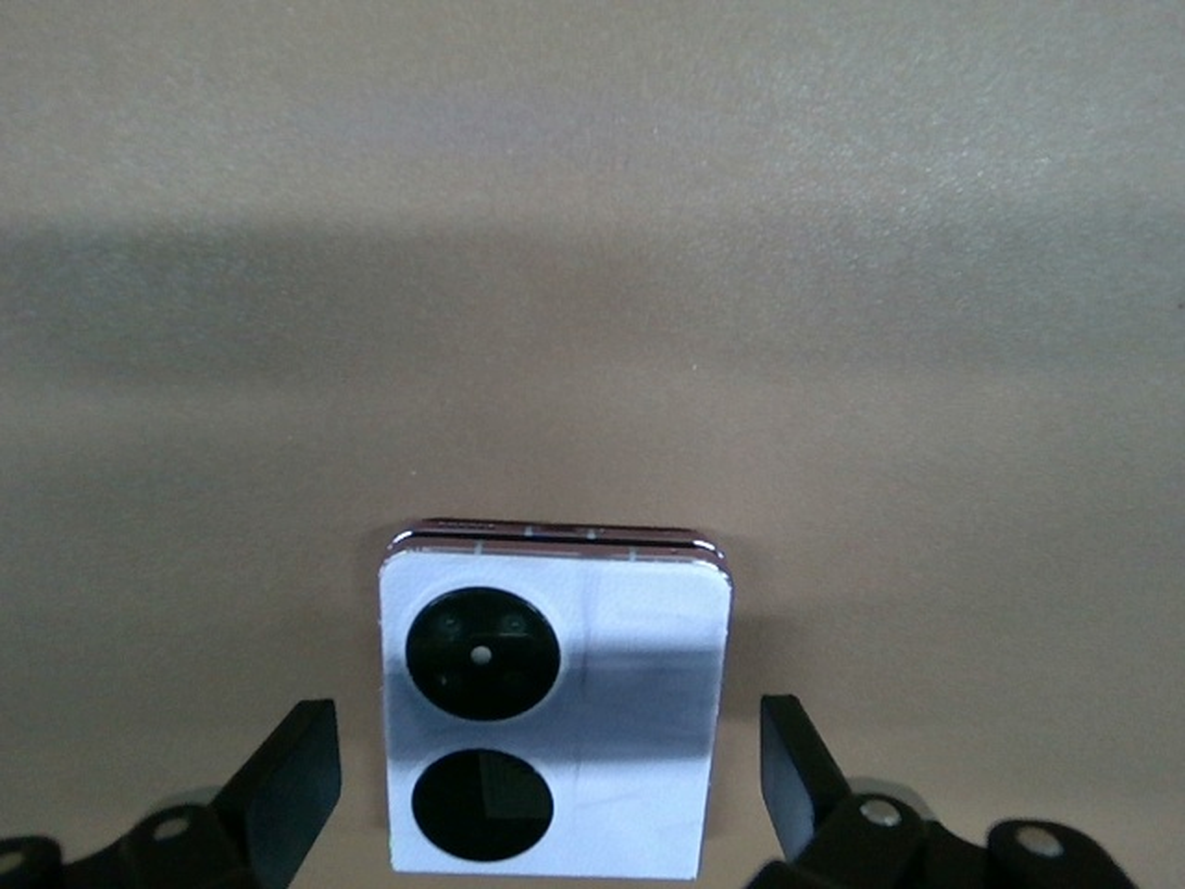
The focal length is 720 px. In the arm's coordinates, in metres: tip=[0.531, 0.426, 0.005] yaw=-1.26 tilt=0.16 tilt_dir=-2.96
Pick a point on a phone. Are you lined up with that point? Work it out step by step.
Phone: at (558, 730)
Where the gripper would land: (549, 708)
Offset right in the image ≈ 0.002 m
Offset up in the image ≈ 0.003 m
Image right, in the arm's axes = (cos(yaw), sin(yaw)) = (cos(-1.26), sin(-1.26)) = (0.306, -0.952)
Image up, in the arm's axes = (-sin(yaw), cos(yaw)) = (0.952, 0.306)
Move = offset right × image right + offset up × image up = 0.002 × (0.306, -0.952) + 0.003 × (0.952, 0.306) = (0.003, -0.001) m
Goal = tip + move = (0.531, 0.426) + (0.003, -0.001) = (0.534, 0.425) m
Distance to move = √(0.003² + (-0.001)²) = 0.003 m
Lined up (within 0.02 m)? 0.003 < 0.02, so yes
